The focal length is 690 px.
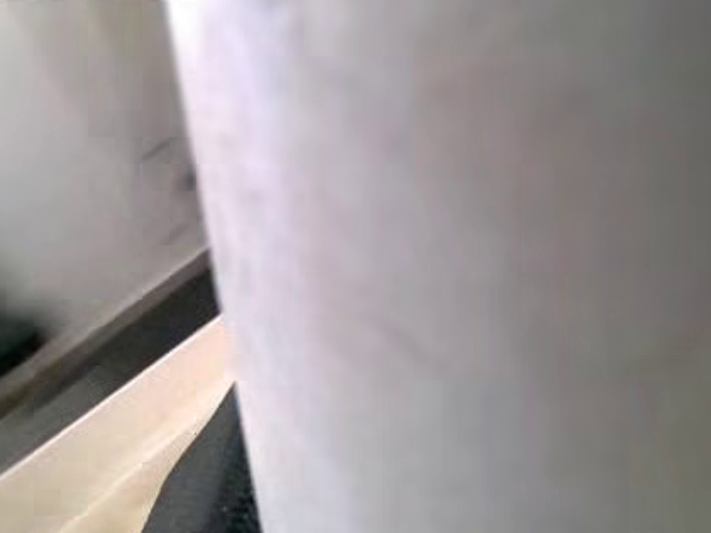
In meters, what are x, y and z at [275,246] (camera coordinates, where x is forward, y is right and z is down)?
(0.055, -0.006, -0.002)

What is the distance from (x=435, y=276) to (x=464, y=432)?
0.013 meters

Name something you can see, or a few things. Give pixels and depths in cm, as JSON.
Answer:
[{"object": "leg", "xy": [549, 247], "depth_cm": 4.6}]

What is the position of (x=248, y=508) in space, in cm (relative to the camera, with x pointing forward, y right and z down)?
(6.8, -1.0, 2.3)

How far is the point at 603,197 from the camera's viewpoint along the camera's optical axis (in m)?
0.044

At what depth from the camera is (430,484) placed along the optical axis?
56 millimetres

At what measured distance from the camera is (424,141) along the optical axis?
0.045 meters

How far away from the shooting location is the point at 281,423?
0.062 meters

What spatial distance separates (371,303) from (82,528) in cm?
27.7

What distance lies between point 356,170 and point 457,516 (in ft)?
0.097

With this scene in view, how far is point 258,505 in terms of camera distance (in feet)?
0.224

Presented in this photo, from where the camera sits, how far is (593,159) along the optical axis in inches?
1.68

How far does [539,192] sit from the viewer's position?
1.74 inches

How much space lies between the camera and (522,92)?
4.2cm

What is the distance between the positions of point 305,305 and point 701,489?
0.113 ft
